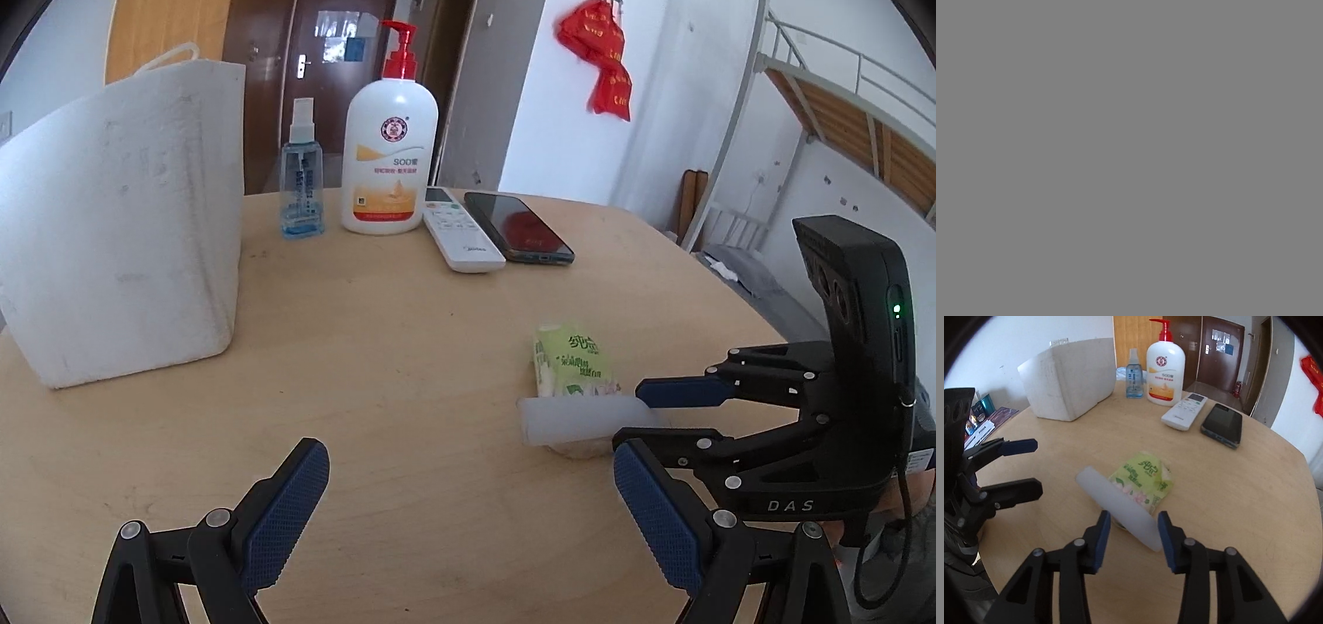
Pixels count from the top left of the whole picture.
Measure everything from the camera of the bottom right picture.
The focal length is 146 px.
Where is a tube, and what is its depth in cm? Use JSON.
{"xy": [1117, 504], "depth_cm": 12.1}
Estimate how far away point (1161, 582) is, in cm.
10.0
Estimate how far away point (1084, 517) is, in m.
0.141
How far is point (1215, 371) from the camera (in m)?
2.413
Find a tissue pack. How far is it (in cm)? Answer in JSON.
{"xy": [1146, 479], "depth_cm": 13.3}
